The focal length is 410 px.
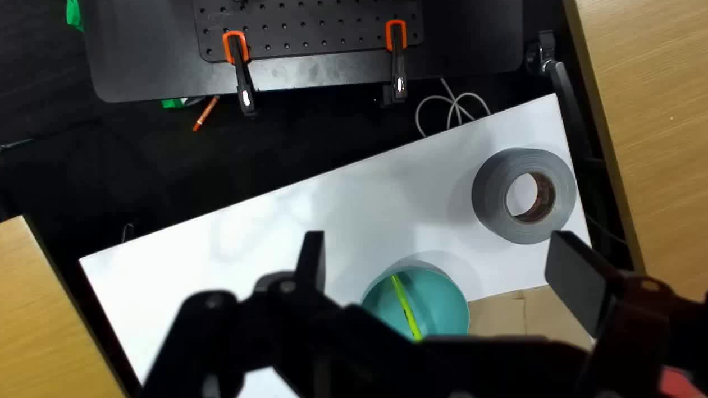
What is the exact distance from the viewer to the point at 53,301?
0.587 m

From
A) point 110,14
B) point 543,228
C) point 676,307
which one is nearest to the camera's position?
point 676,307

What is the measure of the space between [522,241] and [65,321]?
677mm

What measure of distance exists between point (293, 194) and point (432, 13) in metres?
0.327

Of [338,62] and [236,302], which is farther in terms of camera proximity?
[338,62]

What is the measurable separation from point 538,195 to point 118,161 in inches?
46.70

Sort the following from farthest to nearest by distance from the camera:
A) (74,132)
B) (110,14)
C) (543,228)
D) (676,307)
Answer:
(74,132) → (543,228) → (110,14) → (676,307)

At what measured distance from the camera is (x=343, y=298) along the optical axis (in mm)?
659

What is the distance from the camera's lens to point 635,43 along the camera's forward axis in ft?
2.069

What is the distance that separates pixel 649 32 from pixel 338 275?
1.997ft

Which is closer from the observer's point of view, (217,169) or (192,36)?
(192,36)

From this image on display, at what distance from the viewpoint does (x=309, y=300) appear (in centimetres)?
10.9

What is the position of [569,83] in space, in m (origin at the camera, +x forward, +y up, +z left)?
(1.285, 0.360, -0.672)

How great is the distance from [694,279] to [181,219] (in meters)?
1.288

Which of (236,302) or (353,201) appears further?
(353,201)

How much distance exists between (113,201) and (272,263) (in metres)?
0.902

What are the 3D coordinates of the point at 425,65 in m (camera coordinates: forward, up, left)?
(0.592, 0.192, -0.102)

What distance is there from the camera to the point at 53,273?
22.96 inches

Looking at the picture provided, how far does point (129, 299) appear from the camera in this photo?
0.605 metres

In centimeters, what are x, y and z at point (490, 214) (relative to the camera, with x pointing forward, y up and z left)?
(60.9, -2.3, -20.2)

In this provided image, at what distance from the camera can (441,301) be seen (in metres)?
0.665

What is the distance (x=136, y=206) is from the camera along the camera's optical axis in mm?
1289

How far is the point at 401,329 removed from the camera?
26.79 inches
